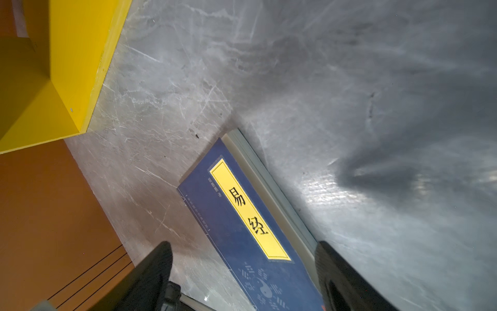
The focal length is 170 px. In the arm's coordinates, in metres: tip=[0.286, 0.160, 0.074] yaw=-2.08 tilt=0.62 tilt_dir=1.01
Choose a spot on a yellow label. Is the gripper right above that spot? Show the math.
Yellow label: pixel (250, 212)
Where the gripper would land: (282, 193)
Offset right in the picture: about -0.021 m
Offset up in the picture: about -0.021 m
Picture right, in the arm's axes = (cos(yaw), sin(yaw)) = (cos(-2.08), sin(-2.08)) = (-0.487, -0.873)
Picture up, in the arm's axes = (-sin(yaw), cos(yaw)) = (0.873, -0.487)
Move = offset right * picture right + offset up * picture up = -0.021 * (-0.487, -0.873) + (-0.021) * (0.873, -0.487) = (-0.008, 0.029) m
Target = tip + move = (0.286, 0.160) + (-0.008, 0.029) = (0.278, 0.189) m
Distance to move = sqrt((-0.008)^2 + 0.029^2) = 0.030 m
Lined up (within 0.02 m)? 0.030 >= 0.02, so no
